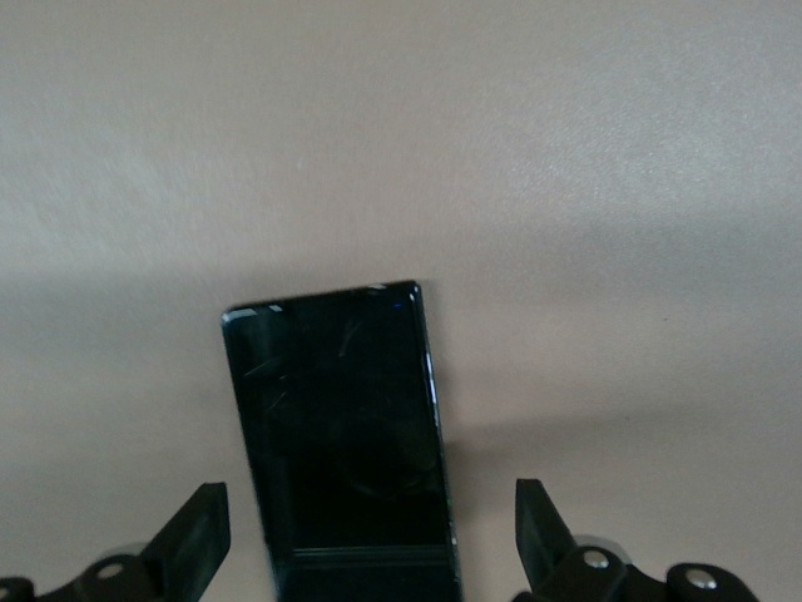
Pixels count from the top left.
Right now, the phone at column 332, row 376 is 41 mm from the gripper tips.
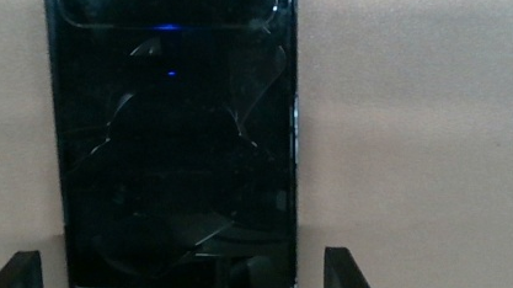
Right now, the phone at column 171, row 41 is 78 mm from the gripper tips.
